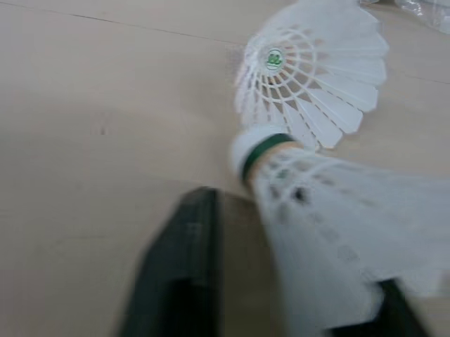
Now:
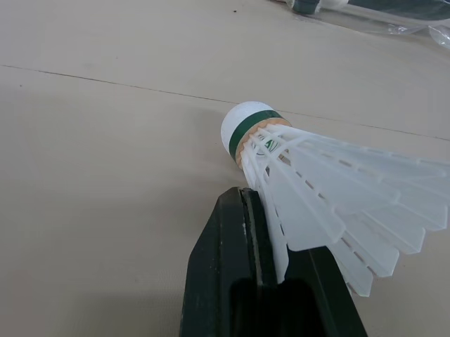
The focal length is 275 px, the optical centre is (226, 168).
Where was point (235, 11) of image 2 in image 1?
out of view
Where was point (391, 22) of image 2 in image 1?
out of view
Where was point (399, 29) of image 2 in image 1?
out of view
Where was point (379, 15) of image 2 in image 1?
out of view
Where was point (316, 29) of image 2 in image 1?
out of view
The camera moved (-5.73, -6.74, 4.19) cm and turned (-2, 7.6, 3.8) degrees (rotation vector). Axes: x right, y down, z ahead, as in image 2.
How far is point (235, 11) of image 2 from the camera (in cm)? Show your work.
Match in image 1: out of view, so can't triangulate
Estimated depth ≈ 22.2 cm
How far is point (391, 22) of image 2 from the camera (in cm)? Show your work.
Match in image 1: out of view, so can't triangulate
Estimated depth ≈ 24.6 cm
